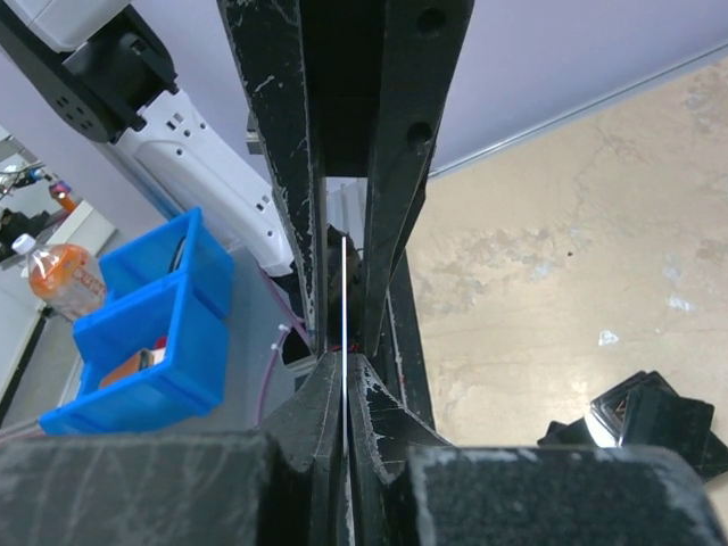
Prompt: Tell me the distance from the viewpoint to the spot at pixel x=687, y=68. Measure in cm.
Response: Roughly 66.5 centimetres from the viewpoint.

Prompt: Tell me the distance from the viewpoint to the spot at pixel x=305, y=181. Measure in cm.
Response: Roughly 15.5 centimetres from the viewpoint.

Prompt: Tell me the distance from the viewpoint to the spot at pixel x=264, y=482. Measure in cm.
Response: Roughly 3.3 centimetres from the viewpoint.

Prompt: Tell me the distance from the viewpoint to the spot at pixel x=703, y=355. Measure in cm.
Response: Roughly 42.1 centimetres from the viewpoint.

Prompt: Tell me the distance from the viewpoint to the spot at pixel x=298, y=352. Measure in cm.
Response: Roughly 62.5 centimetres from the viewpoint.

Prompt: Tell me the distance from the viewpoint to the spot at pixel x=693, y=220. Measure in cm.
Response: Roughly 50.6 centimetres from the viewpoint.

